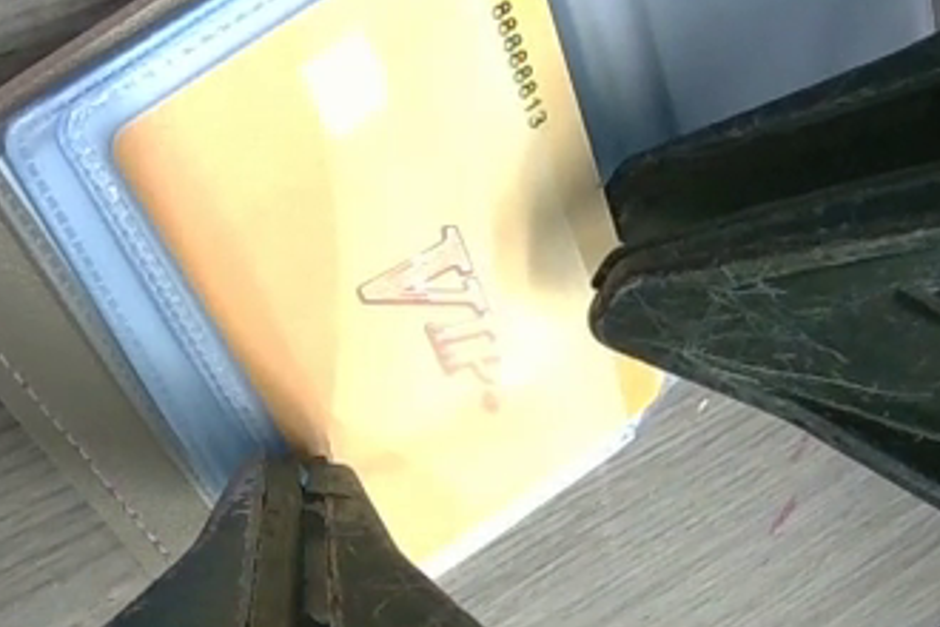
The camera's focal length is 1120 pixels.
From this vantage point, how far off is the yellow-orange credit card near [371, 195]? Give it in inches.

roughly 5.3 inches

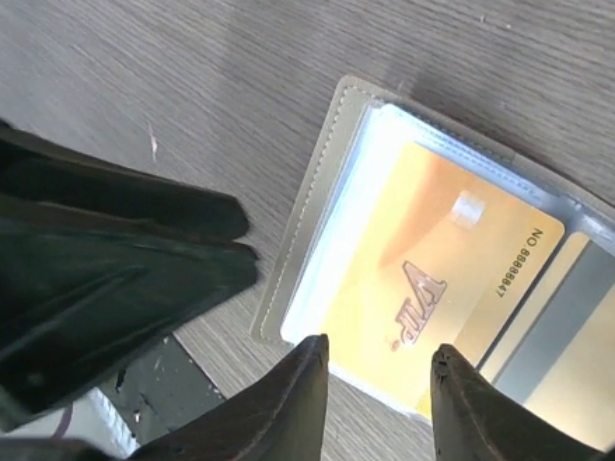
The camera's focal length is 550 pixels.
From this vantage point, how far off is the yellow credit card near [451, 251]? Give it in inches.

roughly 6.7 inches

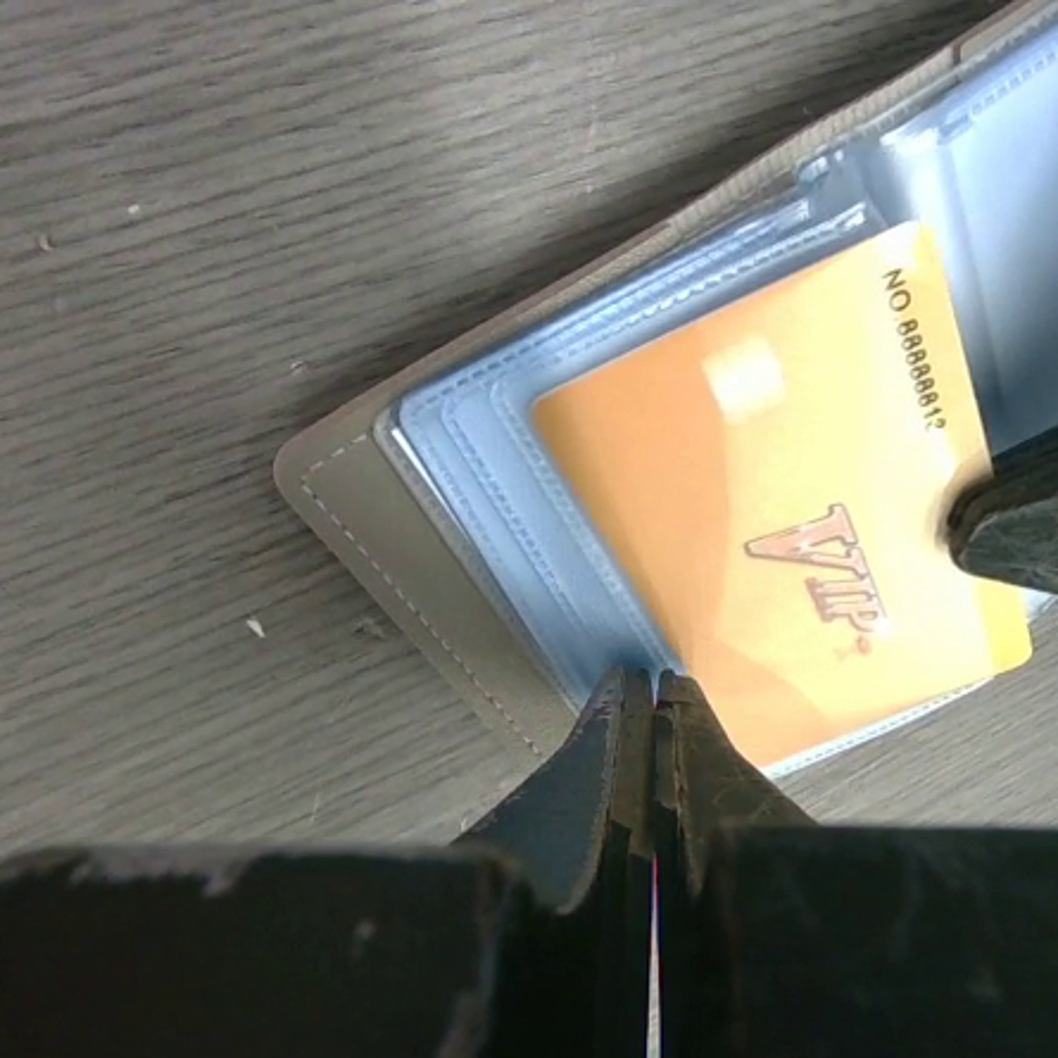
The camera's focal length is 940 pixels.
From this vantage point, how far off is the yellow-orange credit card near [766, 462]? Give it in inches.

roughly 5.2 inches

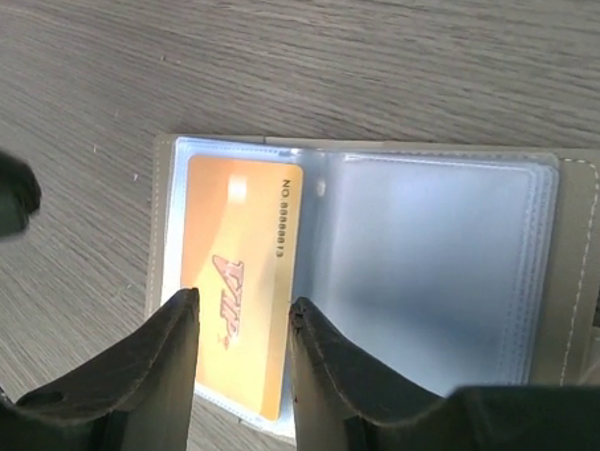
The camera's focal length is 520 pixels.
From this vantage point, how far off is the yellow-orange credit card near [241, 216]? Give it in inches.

roughly 6.9 inches

